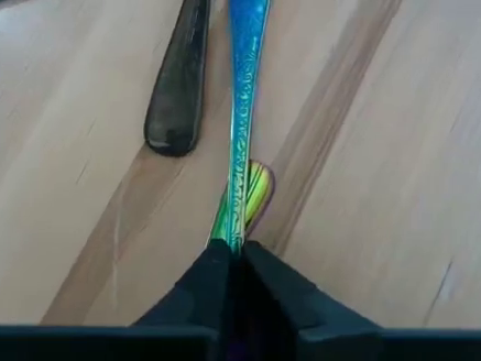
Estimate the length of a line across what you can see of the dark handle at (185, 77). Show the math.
True size ≈ 1.7 cm
Endpoints: (158, 73), (203, 80)
Size in pixels = √((203 − 158)² + (80 − 73)²) = 46 px
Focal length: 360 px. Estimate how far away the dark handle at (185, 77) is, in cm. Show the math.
Distance from the camera = focal length × true size ÷ size in pixels = 360 × 1.7 ÷ 46 = 13.3 cm
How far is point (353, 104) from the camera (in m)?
0.113
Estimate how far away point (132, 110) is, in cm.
12.6
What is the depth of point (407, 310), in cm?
10.0
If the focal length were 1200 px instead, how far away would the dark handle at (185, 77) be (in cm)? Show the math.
Distance from the camera = focal length × true size ÷ size in pixels = 1200 × 1.7 ÷ 46 = 44.3 cm
